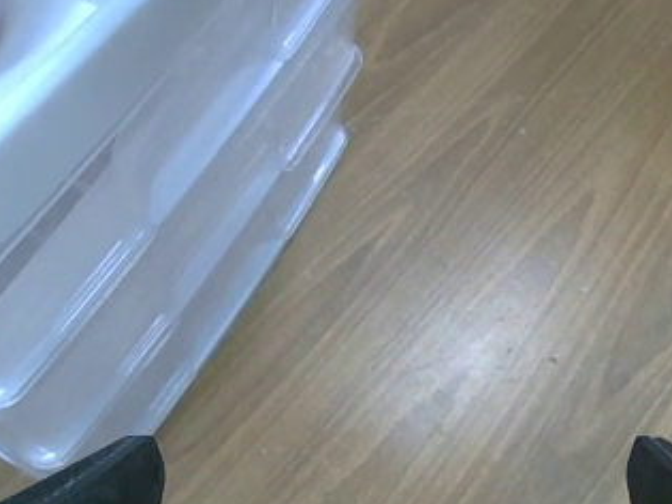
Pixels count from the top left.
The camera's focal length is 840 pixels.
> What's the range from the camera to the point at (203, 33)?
25.8 centimeters
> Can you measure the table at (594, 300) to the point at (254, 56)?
22.9 centimeters
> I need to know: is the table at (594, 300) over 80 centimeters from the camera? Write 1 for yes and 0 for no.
0
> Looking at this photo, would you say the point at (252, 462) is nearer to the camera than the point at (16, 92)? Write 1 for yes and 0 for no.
0
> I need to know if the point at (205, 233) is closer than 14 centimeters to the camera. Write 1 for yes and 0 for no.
0
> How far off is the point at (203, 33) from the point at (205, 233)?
9.8 centimeters
